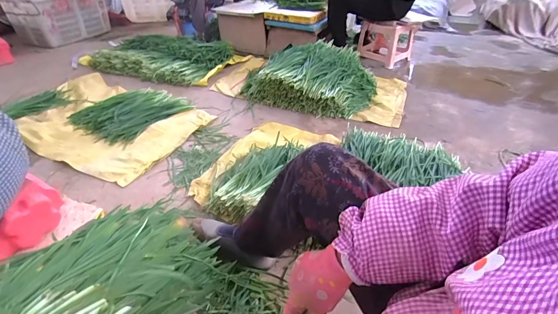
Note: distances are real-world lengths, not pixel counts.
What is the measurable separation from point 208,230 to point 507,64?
2.243 meters

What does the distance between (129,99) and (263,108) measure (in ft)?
2.031

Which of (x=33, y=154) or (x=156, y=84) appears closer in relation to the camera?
(x=33, y=154)

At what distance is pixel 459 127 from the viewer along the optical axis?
4.631ft

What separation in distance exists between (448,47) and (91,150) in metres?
2.376

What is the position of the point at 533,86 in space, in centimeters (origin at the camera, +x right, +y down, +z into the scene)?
(139.5, -38.4, 174.0)

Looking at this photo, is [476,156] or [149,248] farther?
[476,156]

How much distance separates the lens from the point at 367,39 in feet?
6.924

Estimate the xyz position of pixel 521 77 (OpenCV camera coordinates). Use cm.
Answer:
(143.2, -47.0, 187.0)

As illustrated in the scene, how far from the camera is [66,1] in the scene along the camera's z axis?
2222 millimetres

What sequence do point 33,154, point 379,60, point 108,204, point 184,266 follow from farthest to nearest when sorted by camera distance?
point 379,60
point 33,154
point 108,204
point 184,266

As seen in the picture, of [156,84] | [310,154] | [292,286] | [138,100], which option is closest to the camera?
[292,286]

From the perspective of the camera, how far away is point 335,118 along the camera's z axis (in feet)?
4.668

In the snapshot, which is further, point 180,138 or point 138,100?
point 138,100

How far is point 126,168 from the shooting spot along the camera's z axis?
1140mm

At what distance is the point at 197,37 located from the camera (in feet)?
7.469

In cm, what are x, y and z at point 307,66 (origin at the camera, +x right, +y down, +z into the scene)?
(13.3, -42.4, 148.3)

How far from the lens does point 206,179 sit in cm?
109.3

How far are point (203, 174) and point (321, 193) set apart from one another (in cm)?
72.5

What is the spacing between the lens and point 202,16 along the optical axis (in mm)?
2191

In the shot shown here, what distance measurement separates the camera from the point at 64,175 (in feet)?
3.677

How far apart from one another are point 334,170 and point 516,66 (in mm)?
2190

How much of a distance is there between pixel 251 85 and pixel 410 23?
1096 mm
